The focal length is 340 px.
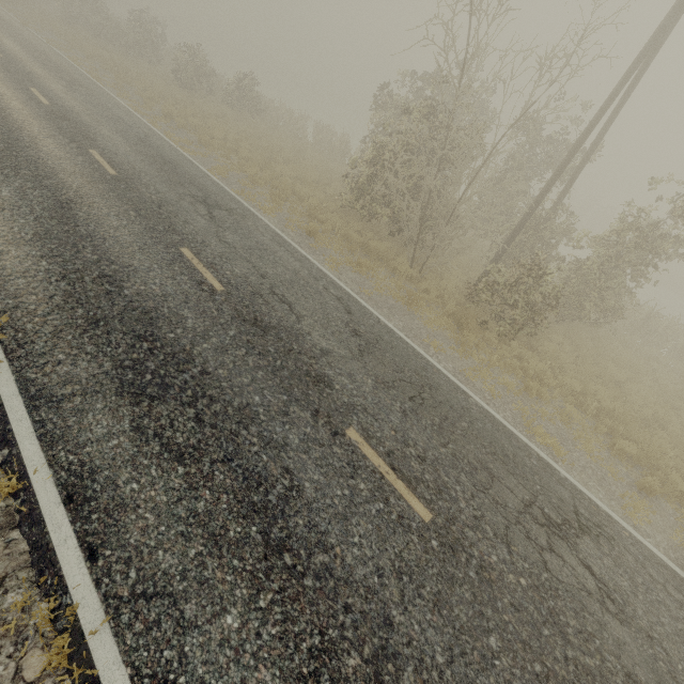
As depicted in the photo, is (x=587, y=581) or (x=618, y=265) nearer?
(x=587, y=581)

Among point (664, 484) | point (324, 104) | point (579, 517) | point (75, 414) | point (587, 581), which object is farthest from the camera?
point (324, 104)

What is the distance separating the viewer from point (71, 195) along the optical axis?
8133 mm

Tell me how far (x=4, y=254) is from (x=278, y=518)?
6.60m

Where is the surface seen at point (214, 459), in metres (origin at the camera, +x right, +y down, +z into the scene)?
(-1.68, 1.54, 4.51)

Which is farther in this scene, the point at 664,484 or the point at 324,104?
the point at 324,104

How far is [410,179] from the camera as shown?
13.0 meters

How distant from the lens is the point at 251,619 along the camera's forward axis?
3422mm

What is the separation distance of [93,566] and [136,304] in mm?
4224

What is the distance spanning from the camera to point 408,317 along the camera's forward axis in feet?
33.2

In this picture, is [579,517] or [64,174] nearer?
[579,517]

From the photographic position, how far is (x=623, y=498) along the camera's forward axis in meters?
7.24

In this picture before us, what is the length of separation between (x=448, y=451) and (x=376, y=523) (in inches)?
84.1

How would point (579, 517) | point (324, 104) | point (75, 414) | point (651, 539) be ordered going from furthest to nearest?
1. point (324, 104)
2. point (651, 539)
3. point (579, 517)
4. point (75, 414)

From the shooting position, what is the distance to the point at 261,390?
18.5 ft

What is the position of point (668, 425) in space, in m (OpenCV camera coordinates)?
(9.85, 2.53, 10.31)

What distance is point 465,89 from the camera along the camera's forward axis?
401 inches

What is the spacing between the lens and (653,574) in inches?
225

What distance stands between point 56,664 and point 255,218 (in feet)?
35.3

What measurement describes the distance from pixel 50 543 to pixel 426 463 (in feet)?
16.0

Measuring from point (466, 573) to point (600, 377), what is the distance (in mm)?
10248

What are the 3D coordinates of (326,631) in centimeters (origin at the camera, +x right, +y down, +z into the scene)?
(-16, 300, 354)

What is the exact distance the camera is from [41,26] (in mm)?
23719
